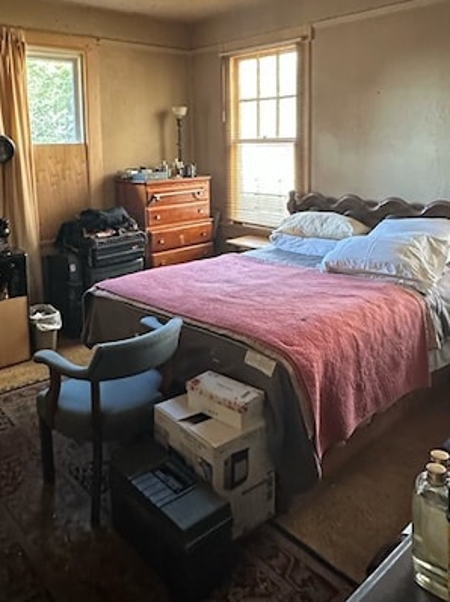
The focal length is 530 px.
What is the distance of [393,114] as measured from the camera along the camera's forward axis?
372 cm

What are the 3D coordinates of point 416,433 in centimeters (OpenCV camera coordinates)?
(97, 63, 294)

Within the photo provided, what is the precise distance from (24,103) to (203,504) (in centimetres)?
333

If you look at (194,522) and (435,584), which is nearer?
(435,584)

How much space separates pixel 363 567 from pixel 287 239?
2.35 meters

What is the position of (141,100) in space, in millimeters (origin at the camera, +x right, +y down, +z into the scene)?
(-804, -1931, 4728)

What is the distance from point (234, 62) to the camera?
15.4 ft

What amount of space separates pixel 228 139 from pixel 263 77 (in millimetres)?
681

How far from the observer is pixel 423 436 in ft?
9.58

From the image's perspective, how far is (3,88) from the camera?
377 cm

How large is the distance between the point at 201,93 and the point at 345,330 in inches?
137

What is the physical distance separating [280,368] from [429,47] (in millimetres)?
2635

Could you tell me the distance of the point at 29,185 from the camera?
4064 mm

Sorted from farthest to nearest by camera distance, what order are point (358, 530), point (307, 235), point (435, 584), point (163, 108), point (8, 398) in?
point (163, 108) > point (307, 235) > point (8, 398) > point (358, 530) > point (435, 584)

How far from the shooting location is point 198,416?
2172 millimetres

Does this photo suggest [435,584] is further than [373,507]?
No

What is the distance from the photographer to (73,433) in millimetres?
2170

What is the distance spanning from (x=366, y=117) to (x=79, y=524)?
323cm

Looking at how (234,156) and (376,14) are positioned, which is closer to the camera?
(376,14)

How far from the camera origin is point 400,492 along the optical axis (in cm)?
249

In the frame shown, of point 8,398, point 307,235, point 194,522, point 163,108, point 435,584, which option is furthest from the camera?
point 163,108

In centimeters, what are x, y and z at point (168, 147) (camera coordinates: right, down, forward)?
(-58, -158, 510)

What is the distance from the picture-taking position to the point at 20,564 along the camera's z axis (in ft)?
6.75
